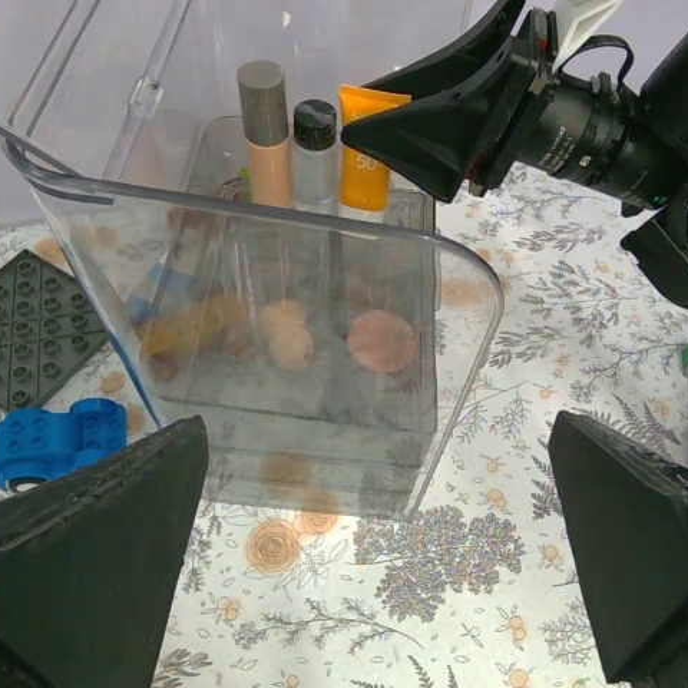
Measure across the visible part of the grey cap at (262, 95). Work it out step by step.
Physical size: about 5.2 cm
Endpoints: (259, 60), (267, 144)
Apparent size = sqrt((267 - 259)^2 + (144 - 60)^2) = 84 px
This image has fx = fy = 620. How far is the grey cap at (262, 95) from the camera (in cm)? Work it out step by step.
Depth = focal length * physical size / apparent size = 620 * 5.2 / 84 = 38.4 cm
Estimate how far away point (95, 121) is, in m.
0.26
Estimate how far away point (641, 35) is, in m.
0.68
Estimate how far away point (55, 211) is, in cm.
21.0
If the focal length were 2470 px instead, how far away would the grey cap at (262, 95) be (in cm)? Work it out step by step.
Depth = focal length * physical size / apparent size = 2470 * 5.2 / 84 = 152.9 cm
